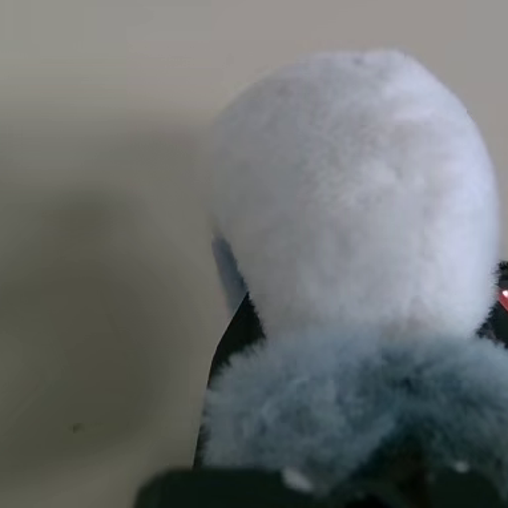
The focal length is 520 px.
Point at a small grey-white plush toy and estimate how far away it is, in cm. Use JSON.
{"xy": [363, 265], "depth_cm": 7.2}
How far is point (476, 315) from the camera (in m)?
0.074
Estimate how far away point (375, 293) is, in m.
0.071
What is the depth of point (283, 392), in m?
0.074
